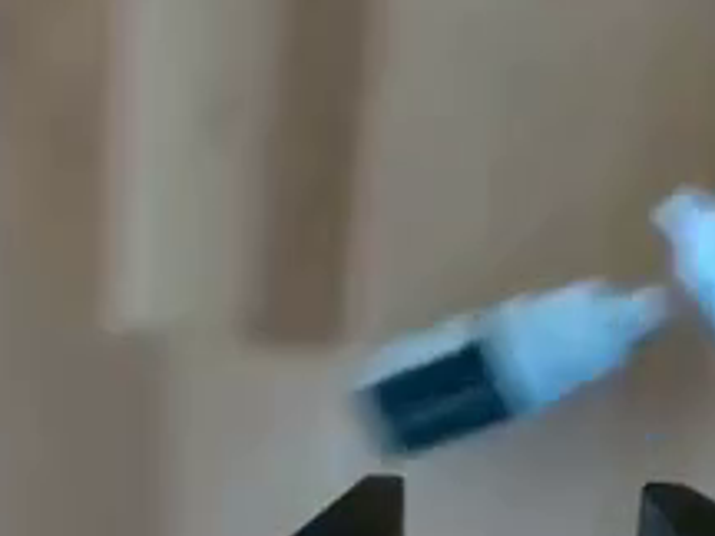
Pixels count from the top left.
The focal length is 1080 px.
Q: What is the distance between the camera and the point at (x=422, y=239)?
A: 183 mm
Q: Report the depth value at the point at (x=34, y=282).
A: 201 mm
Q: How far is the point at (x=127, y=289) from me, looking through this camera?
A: 197 mm
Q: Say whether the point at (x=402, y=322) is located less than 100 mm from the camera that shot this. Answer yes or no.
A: no
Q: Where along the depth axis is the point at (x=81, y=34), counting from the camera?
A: 194 mm
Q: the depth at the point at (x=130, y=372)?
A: 198 mm
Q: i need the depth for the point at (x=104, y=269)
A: 197 mm
